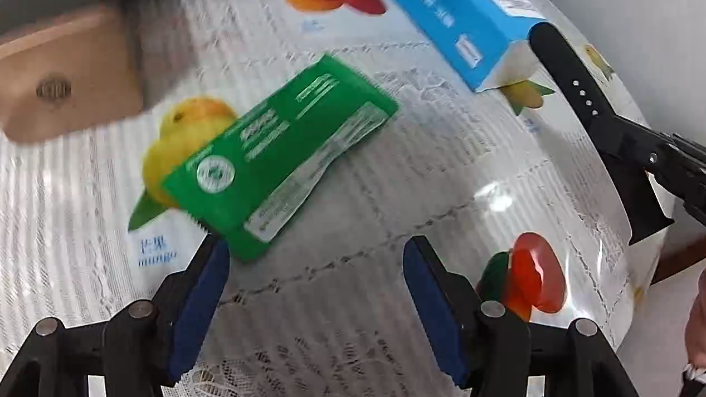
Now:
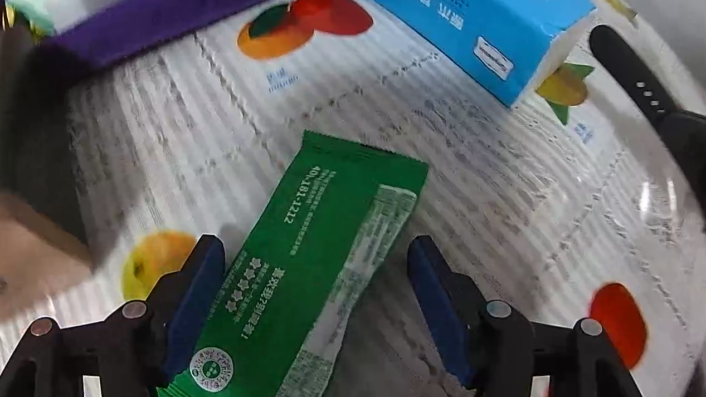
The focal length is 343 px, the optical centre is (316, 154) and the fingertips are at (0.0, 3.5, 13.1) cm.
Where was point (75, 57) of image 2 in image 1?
out of view
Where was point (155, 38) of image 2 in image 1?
out of view
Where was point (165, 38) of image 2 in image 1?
out of view
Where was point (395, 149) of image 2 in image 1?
[383, 87]
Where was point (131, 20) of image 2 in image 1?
out of view
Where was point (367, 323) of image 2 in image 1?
[339, 174]
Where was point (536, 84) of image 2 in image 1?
[499, 81]
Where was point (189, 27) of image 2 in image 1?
out of view
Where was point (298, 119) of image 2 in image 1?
[319, 53]
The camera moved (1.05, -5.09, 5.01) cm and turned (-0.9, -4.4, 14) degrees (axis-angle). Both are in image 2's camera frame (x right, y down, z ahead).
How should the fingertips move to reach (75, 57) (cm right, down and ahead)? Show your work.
Same point in image 1: out of view, so can't triangulate
Depth ≈ 15.1 cm
Right of the camera ≈ -13.4 cm
Down from the camera ≈ -5.4 cm
Offset = (right, down, depth) - fingertips = (-13.4, -5.4, 15.1) - (0.0, 3.5, 13.1) = (-13.4, -8.9, 2.0) cm
Between the fingers? no
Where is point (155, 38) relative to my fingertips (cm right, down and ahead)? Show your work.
Same point in image 1: out of view, so can't triangulate
Depth ≈ 17.4 cm
Right of the camera ≈ -9.2 cm
Down from the camera ≈ -6.7 cm
Offset = (right, down, depth) - fingertips = (-9.2, -6.7, 17.4) - (0.0, 3.5, 13.1) = (-9.2, -10.2, 4.3) cm
Between the fingers? no
